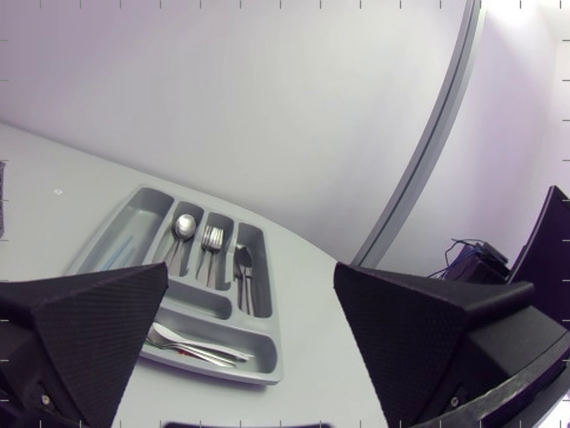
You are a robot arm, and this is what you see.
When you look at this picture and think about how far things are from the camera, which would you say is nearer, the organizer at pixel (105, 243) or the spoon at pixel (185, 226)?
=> organizer
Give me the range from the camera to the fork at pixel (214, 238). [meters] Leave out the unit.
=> 0.527
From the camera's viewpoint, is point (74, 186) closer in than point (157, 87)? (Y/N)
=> Y.
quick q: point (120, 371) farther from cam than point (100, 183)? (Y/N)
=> N.
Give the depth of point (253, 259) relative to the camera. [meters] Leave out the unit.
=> 0.532
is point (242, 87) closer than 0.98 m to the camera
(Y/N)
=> Y.
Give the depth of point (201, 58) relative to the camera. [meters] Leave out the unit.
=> 0.610
